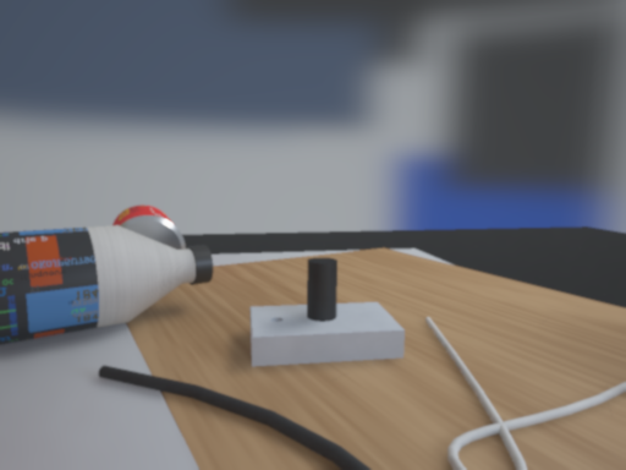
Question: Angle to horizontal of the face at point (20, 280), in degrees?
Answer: 72

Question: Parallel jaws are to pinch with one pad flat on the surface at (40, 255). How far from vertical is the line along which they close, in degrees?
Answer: 48

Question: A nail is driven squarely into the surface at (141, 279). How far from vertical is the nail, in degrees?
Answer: 87

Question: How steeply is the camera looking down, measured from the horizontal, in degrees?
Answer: 9

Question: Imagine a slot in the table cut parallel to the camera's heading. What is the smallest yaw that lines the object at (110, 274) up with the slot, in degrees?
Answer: 55

